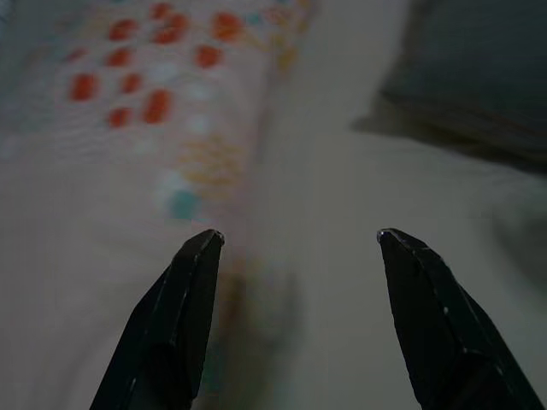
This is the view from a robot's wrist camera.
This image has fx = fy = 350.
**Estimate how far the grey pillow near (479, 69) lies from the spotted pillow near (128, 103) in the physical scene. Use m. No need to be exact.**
Close to 0.30 m.

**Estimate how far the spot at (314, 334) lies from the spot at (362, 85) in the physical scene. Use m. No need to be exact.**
Close to 0.30 m.

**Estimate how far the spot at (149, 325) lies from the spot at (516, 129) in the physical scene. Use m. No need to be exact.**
Close to 0.34 m.

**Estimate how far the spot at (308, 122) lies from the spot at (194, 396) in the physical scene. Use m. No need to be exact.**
Close to 0.36 m.

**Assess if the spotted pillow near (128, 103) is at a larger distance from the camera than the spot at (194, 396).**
Yes

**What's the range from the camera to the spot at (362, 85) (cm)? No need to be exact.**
Looks like 43 cm.

